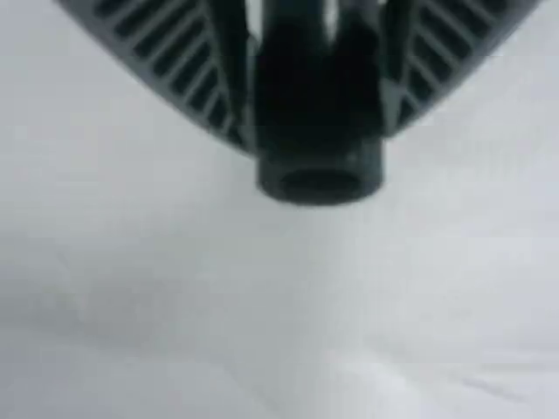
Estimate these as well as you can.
### What is the direct line distance between the spot at pixel (361, 63) and the spot at pixel (310, 120)? Report lengths in centimetres.
About 1.6 cm.

### Tell me if the spot at pixel (310, 120) is beyond 14 cm from the camera. Yes or no?
No.

### Can you tell how far the spot at pixel (334, 72) is from the camera? Report lengths in centimetres.
About 8.2 cm.

